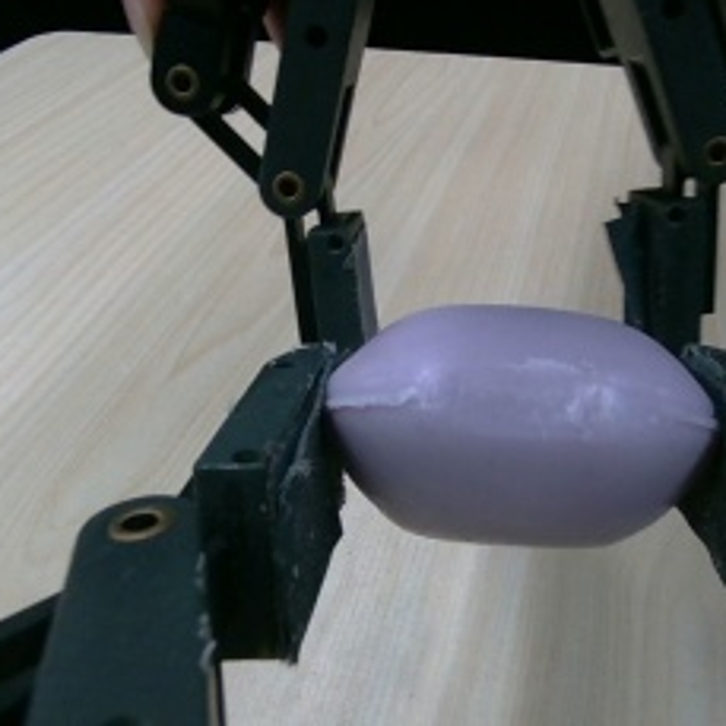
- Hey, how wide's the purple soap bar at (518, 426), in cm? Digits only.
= 3.0
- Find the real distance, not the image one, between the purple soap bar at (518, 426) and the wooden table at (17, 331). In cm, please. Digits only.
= 29.7
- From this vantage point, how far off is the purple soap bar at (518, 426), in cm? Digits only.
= 7.8
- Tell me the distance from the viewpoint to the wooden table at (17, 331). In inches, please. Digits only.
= 11.8
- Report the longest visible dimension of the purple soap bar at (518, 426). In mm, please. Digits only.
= 47
